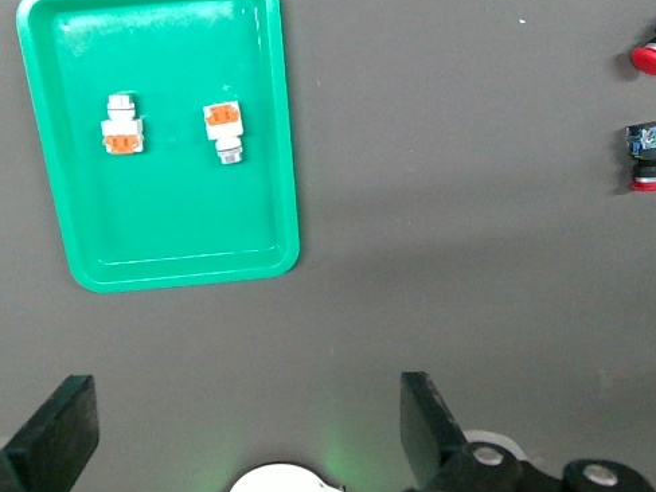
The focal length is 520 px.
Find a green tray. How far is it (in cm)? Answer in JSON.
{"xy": [164, 215], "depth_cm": 60.8}
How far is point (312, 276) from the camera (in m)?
0.64
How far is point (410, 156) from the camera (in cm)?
59.9
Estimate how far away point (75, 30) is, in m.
0.55
